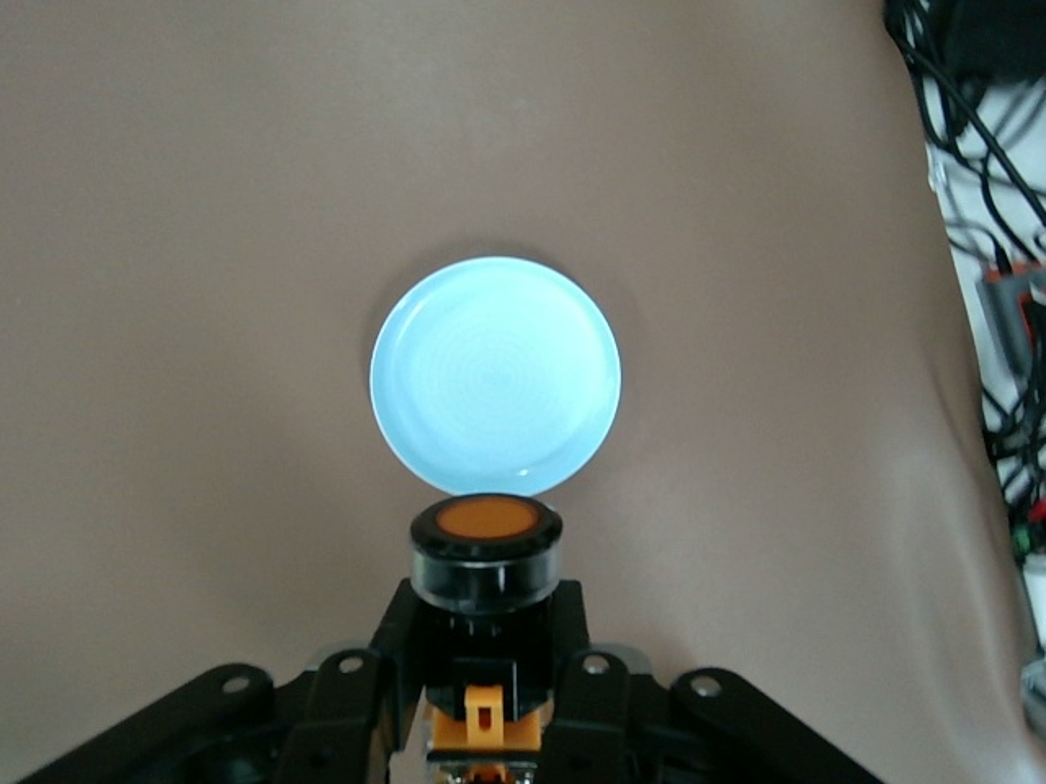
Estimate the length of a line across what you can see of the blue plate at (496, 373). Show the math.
Real size ≈ 18.6 cm
Edges: (370, 373), (620, 378)
Apparent size = √((620 − 370)² + (378 − 373)²) = 250 px
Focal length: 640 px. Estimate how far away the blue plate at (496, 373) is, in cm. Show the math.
Distance = focal length × real size / apparent size = 640 × 18.6 / 250 = 47.6 cm
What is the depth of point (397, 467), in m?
0.500
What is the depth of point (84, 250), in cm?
43.8
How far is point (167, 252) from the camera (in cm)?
44.3
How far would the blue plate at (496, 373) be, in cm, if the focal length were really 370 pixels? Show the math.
Distance = focal length × real size / apparent size = 370 × 18.6 / 250 = 27.5 cm
